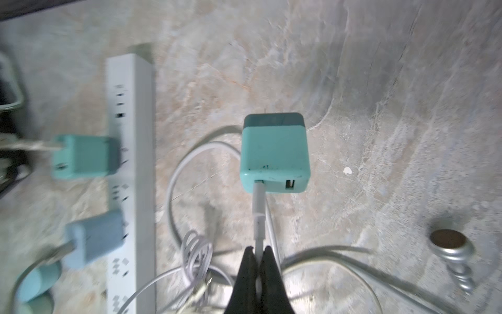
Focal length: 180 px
Suppose the picture is shown in a mirror. Does the white power strip then appear on the left?
(1) no
(2) yes
(1) no

If air were blown at the white power strip from the photo's middle outward, which way would the white power strip be pushed, right or left?
(1) left
(2) right
(1) left

If an ultrasonic sensor beside the lens pinged both, which echo would return first: the white power strip or the teal charger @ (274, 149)?
(1) the white power strip
(2) the teal charger
(2) the teal charger

Suppose the white power strip and the teal charger were aligned directly in front of the lens, one behind the other. Which would be hidden, the white power strip or the teal charger?
(1) the white power strip
(2) the teal charger
(1) the white power strip

